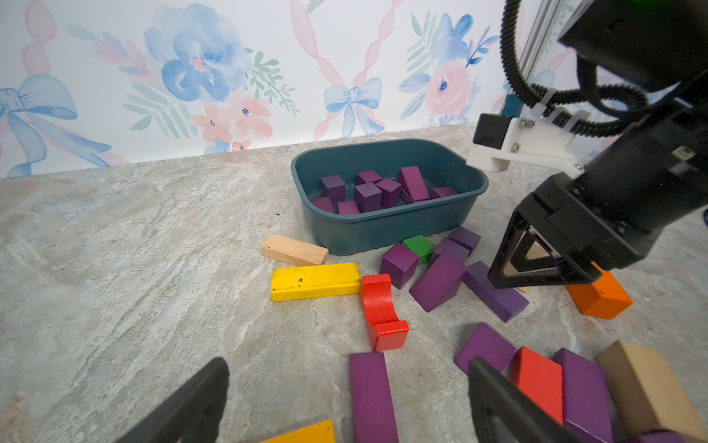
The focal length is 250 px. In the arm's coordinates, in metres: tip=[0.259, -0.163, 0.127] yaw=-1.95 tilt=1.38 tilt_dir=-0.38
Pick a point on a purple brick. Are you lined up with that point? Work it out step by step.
Purple brick: at (505, 302)
Where the gripper would land, going straight down: below the picture
Gap right in the picture ≈ 0.154 m
Gap up in the picture ≈ 0.102 m
Picture right, in the arm's axes = (cos(yaw), sin(yaw)) = (cos(-1.95), sin(-1.95)) = (-0.370, -0.929)
Picture up, in the arm's axes = (-sin(yaw), cos(yaw)) = (0.929, -0.370)
Move = gap right × picture right + gap up × picture up = 0.154 × (-0.370, -0.929) + 0.102 × (0.929, -0.370) = (0.038, -0.181) m
New position = tip + move = (0.259, -0.163) + (0.038, -0.181) = (0.297, -0.344) m
Distance to move = √(0.038² + (-0.181)²) = 0.185 m
Lined up (within 0.02 m)? 0.185 ≥ 0.02, so no
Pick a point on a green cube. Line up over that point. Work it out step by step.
Green cube: at (416, 243)
Where the gripper would land, going straight down: below the picture
Gap right in the picture ≈ 0.084 m
Gap up in the picture ≈ 0.176 m
Picture right, in the arm's axes = (cos(yaw), sin(yaw)) = (cos(-1.95), sin(-1.95)) = (-0.370, -0.929)
Picture up, in the arm's axes = (-sin(yaw), cos(yaw)) = (0.929, -0.370)
Move = gap right × picture right + gap up × picture up = 0.084 × (-0.370, -0.929) + 0.176 × (0.929, -0.370) = (0.132, -0.143) m
New position = tip + move = (0.259, -0.163) + (0.132, -0.143) = (0.391, -0.306) m
Distance to move = √(0.132² + (-0.143)²) = 0.195 m
Lined up before the move (within 0.02 m)? 0.195 ≥ 0.02, so no
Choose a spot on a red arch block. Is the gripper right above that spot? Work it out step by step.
Red arch block: at (387, 328)
Where the gripper would land, going straight down: below the picture
Gap right in the picture ≈ 0.034 m
Gap up in the picture ≈ 0.068 m
Picture right, in the arm's axes = (cos(yaw), sin(yaw)) = (cos(-1.95), sin(-1.95)) = (-0.370, -0.929)
Picture up, in the arm's axes = (-sin(yaw), cos(yaw)) = (0.929, -0.370)
Move = gap right × picture right + gap up × picture up = 0.034 × (-0.370, -0.929) + 0.068 × (0.929, -0.370) = (0.051, -0.057) m
New position = tip + move = (0.259, -0.163) + (0.051, -0.057) = (0.310, -0.220) m
Distance to move = √(0.051² + (-0.057)²) = 0.076 m
Lined up (within 0.02 m)? 0.076 ≥ 0.02, so no
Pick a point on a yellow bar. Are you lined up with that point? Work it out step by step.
Yellow bar: at (306, 282)
Where the gripper would land, going straight down: below the picture
Gap right in the picture ≈ -0.040 m
Gap up in the picture ≈ 0.119 m
Picture right, in the arm's axes = (cos(yaw), sin(yaw)) = (cos(-1.95), sin(-1.95)) = (-0.370, -0.929)
Picture up, in the arm's axes = (-sin(yaw), cos(yaw)) = (0.929, -0.370)
Move = gap right × picture right + gap up × picture up = -0.040 × (-0.370, -0.929) + 0.119 × (0.929, -0.370) = (0.125, -0.007) m
New position = tip + move = (0.259, -0.163) + (0.125, -0.007) = (0.384, -0.170) m
Distance to move = √(0.125² + (-0.007)²) = 0.125 m
Lined up (within 0.02 m)? 0.125 ≥ 0.02, so no
